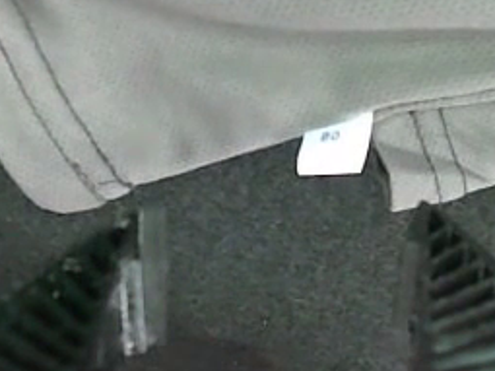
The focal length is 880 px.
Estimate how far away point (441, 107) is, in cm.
18.9
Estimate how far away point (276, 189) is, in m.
0.206
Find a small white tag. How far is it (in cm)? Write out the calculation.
Location: (330, 146)
Endpoints: (301, 143), (367, 143)
Size in the image = 367 - 301 = 66 px
Physical size ~ 1.4 cm
Distance = focal length * physical size / size in the image = 880 * 1.4 / 66 = 18.7 cm
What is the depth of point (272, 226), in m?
0.212
